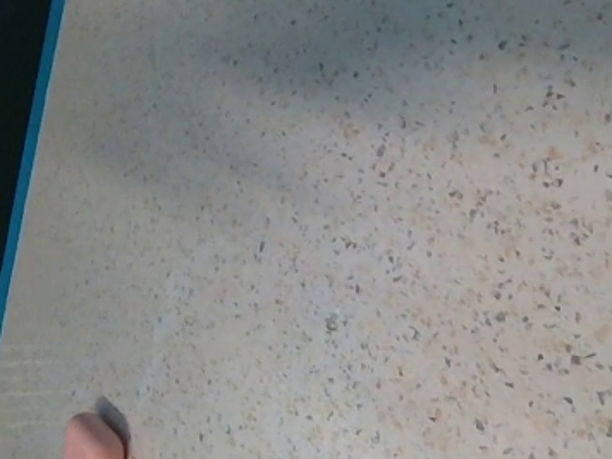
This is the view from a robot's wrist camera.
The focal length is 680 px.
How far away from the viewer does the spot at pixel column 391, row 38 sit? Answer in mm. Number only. 265
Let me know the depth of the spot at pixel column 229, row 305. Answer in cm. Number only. 33.7
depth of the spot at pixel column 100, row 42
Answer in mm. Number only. 533
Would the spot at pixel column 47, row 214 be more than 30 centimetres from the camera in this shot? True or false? True.
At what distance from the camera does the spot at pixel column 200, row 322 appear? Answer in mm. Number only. 358
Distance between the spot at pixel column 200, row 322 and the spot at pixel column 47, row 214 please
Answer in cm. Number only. 28.4
